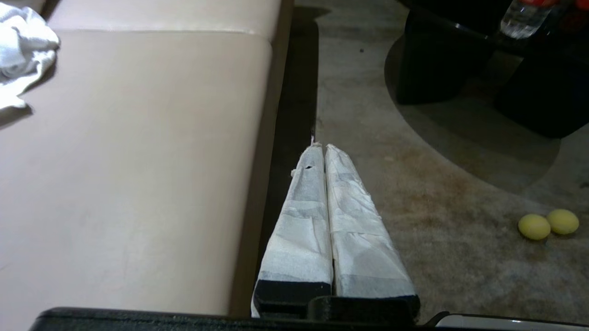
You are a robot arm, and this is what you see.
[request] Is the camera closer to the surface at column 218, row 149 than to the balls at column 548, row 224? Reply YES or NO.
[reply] YES.
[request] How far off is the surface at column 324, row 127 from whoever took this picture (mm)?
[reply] I'd say 1040 millimeters.
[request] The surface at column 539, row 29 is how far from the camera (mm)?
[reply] Approximately 608 millimeters.
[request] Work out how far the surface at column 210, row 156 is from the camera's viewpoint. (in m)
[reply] 0.405 meters from the camera.
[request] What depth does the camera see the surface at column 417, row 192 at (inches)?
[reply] It's 35.0 inches away.
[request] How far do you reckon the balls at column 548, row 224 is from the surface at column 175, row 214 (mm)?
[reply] About 913 millimeters apart.
